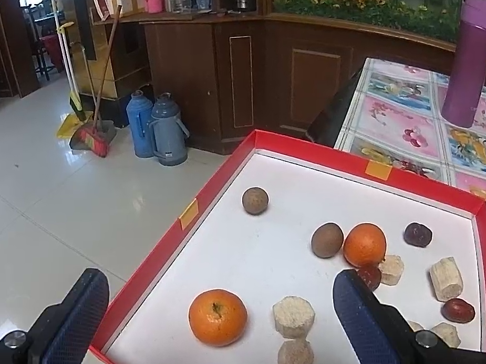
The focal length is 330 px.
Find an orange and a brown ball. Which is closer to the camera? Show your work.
Orange: pixel (217, 313), depth ≈ 17.5 cm
Brown ball: pixel (328, 239), depth ≈ 22.8 cm
Comparison: 17.5 < 22.8
Answer: orange
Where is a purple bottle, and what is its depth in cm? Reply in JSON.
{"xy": [462, 87], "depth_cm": 39.9}
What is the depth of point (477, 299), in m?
0.195
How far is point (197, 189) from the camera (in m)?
1.580
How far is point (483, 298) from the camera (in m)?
0.192
